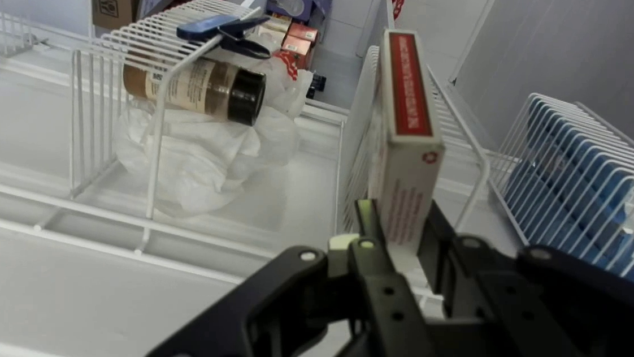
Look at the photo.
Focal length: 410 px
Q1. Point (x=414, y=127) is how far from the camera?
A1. About 13.0 centimeters.

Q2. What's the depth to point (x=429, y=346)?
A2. About 7.7 centimeters.

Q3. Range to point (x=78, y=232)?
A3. About 27.9 centimeters.

